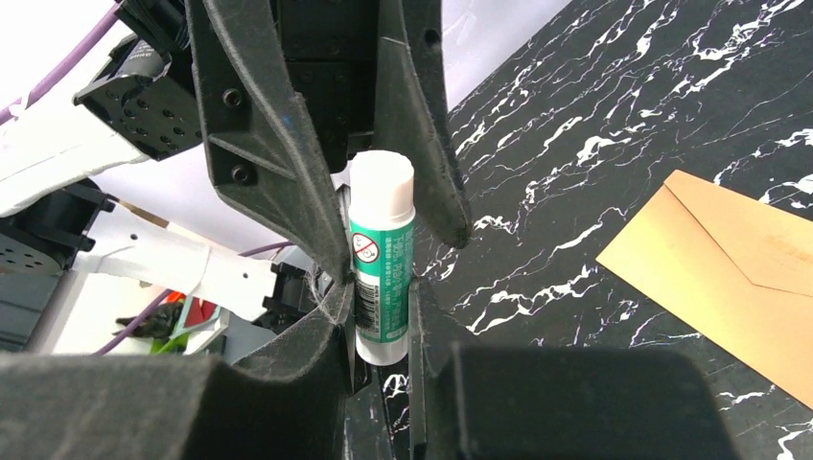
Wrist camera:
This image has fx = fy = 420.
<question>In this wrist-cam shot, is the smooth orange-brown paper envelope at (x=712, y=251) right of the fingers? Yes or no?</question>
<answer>yes</answer>
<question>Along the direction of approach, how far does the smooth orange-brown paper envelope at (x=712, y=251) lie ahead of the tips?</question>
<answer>about 5in</answer>
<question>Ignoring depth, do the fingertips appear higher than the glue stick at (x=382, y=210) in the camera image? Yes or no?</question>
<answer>no</answer>
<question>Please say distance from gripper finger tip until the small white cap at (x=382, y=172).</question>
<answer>about 2in</answer>
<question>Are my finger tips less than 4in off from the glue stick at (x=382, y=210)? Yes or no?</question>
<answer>yes</answer>
